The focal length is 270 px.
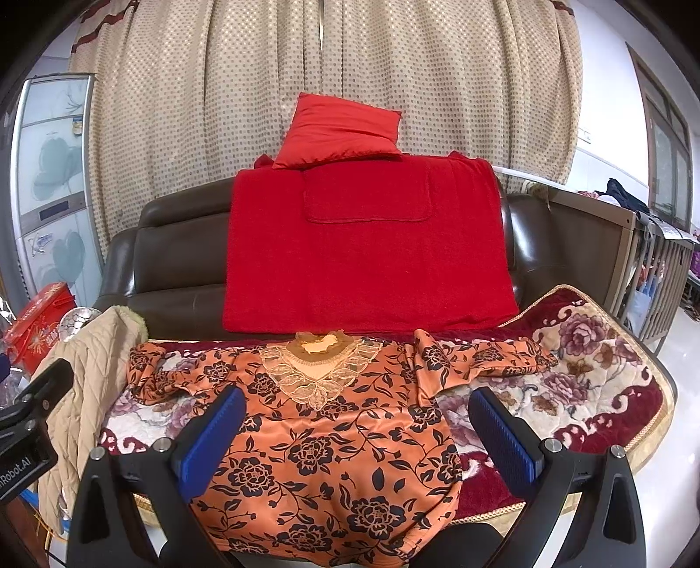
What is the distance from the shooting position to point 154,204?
780mm

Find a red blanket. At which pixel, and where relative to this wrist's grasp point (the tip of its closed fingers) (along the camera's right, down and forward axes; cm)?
(368, 245), offset (4.1, -20.4, 59.2)

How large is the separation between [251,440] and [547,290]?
0.883 m

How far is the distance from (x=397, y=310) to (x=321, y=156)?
0.524 meters

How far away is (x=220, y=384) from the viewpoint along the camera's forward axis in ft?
1.748

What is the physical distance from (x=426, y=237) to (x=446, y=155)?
1.750 feet

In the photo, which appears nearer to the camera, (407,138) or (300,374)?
(300,374)

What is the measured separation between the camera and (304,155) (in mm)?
747

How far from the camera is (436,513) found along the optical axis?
11.57 inches

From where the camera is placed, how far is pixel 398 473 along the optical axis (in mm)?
352

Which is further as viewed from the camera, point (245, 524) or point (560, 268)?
point (560, 268)

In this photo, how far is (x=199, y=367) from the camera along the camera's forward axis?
0.564 metres

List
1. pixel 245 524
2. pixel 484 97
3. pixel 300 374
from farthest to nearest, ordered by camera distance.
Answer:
pixel 484 97, pixel 300 374, pixel 245 524

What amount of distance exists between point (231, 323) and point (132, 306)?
1.496 feet

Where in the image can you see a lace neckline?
(318,392)

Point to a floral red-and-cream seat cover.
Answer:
[591,376]

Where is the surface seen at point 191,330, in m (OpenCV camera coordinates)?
(-0.514, 0.078, 0.748)

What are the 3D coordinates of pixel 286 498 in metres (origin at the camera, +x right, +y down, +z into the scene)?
(-0.102, 0.297, 0.330)

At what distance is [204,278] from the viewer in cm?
78.7

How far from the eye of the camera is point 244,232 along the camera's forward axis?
2.435ft
